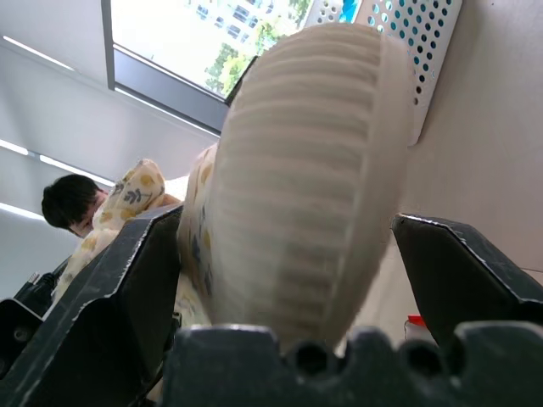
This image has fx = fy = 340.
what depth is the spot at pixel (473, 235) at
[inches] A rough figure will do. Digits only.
3
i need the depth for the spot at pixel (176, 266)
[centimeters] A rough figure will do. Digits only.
9
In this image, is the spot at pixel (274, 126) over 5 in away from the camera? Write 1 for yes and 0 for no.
0
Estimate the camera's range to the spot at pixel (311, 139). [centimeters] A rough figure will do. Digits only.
6
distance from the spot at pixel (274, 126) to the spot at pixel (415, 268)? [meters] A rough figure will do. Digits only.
0.06
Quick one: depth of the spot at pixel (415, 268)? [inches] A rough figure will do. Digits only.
4
